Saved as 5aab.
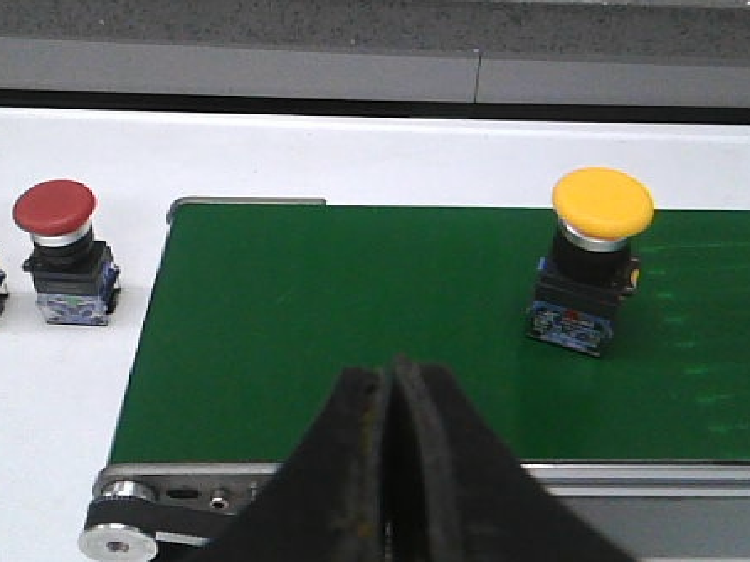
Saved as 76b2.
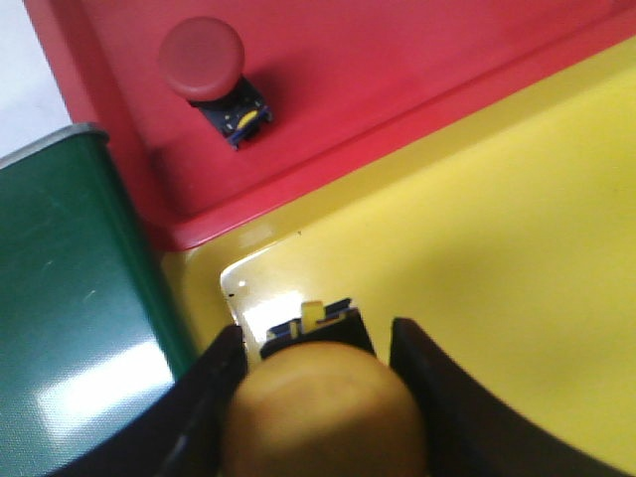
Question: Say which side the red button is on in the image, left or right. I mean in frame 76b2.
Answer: Left

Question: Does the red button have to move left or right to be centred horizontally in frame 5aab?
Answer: Right

